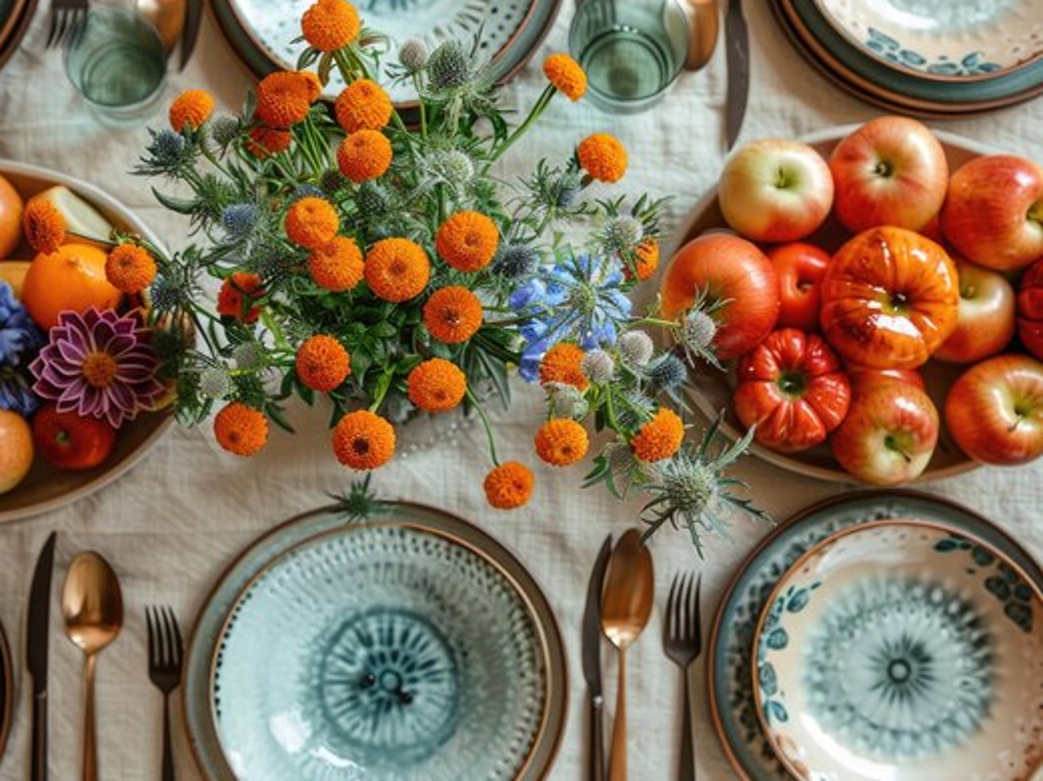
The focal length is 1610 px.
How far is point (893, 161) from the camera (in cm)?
107.9
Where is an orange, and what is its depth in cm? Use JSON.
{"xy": [69, 283], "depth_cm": 104.8}
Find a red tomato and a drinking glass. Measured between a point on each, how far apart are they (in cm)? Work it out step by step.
Red tomato: at (791, 391), depth ≈ 107.9 cm
Drinking glass: at (629, 45), depth ≈ 113.8 cm
Offset in the image plane ≈ 26.3 cm
Depth offset = 113.8 − 107.9 = 5.9 cm
Total distance = √(offset in the image plane² + depth offset²) = √(26.3² + 5.9²) = 27.0 cm
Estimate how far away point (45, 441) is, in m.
1.080
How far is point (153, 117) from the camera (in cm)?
113.9
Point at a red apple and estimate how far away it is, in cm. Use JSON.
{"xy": [723, 289], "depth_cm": 105.0}
